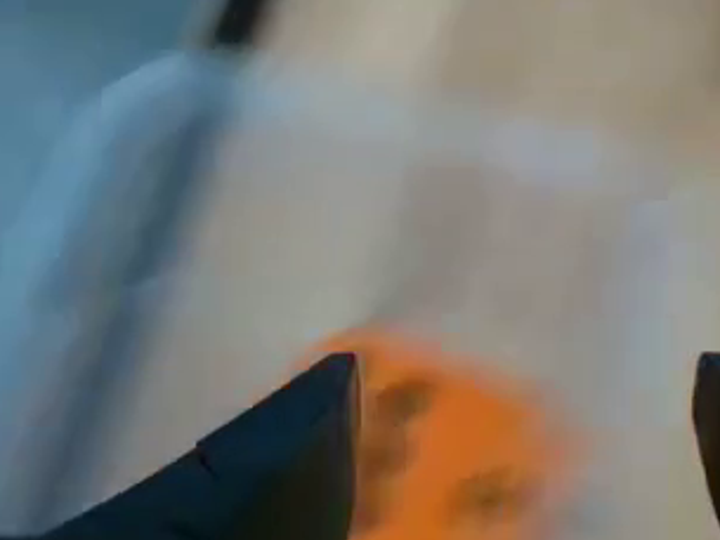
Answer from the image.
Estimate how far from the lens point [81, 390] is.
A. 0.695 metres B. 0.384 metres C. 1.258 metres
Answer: B
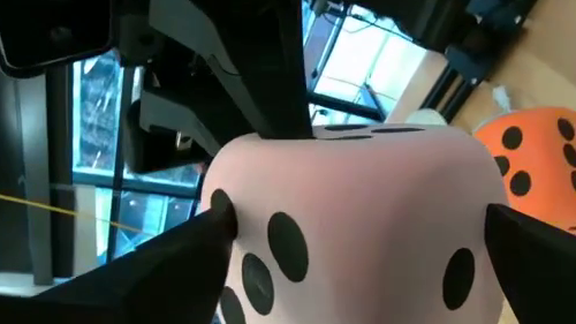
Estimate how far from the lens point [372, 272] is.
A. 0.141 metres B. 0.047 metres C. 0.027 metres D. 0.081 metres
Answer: D
